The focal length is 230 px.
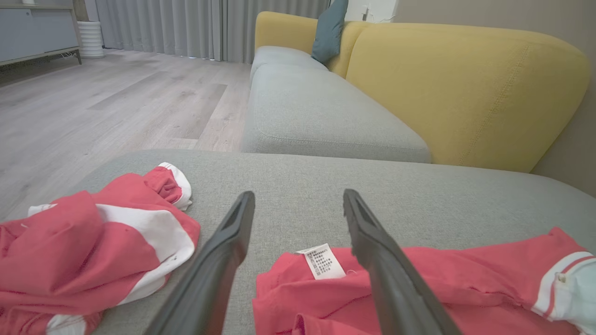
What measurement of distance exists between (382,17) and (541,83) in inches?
61.07

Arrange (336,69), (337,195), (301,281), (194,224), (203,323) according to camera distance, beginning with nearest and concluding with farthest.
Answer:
(203,323) → (301,281) → (194,224) → (337,195) → (336,69)

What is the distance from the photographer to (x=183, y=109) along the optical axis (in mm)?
1529

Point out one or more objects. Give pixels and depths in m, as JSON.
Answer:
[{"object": "teal throw pillow", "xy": [328, 30], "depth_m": 1.654}]

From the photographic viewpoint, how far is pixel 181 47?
3.136 metres

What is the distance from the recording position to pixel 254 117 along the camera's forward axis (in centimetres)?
67.6

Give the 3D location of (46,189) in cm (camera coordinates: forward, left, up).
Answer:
(75.7, 88.8, -4.0)

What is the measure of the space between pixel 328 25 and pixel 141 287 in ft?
6.426

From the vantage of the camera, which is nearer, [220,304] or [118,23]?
[220,304]

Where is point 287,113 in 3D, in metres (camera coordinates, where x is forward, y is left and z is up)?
(0.665, 0.031, 0.188)

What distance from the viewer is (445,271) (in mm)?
214

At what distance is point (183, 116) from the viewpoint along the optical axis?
4.710 ft

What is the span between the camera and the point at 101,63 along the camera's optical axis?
2.278 meters

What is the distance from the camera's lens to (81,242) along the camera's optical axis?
0.148 meters

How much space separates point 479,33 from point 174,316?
92.1 centimetres

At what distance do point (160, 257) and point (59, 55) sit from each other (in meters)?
3.428

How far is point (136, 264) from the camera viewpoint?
0.550 feet

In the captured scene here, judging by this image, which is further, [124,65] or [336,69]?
[124,65]
